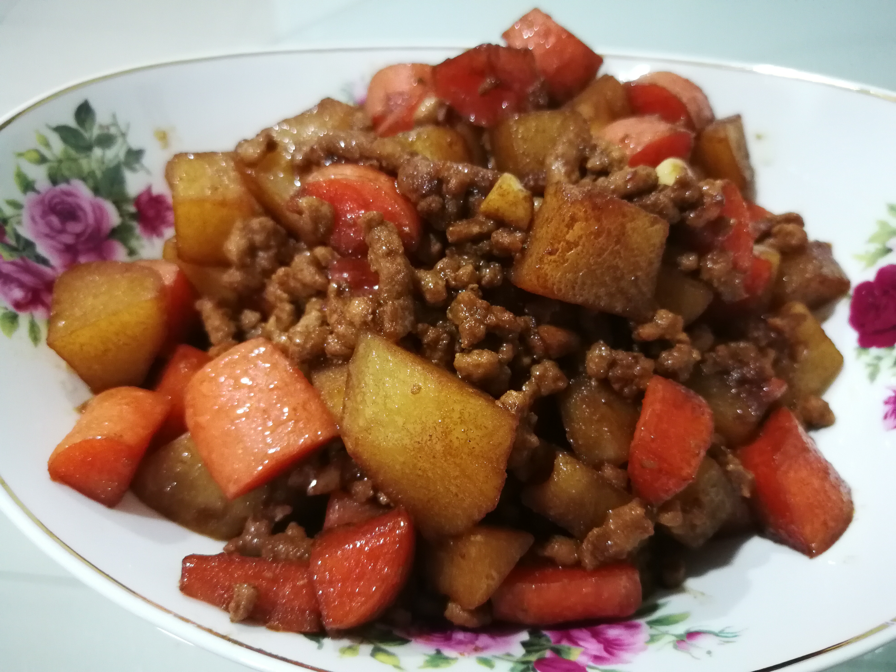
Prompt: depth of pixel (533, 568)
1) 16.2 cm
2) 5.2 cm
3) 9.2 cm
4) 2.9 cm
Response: 1) 16.2 cm

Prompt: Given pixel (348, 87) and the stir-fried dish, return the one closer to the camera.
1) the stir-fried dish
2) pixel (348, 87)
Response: 1) the stir-fried dish

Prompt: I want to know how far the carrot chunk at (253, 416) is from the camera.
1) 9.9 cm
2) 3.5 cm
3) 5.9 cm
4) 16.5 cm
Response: 4) 16.5 cm

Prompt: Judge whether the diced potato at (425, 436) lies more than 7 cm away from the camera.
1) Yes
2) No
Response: 1) Yes

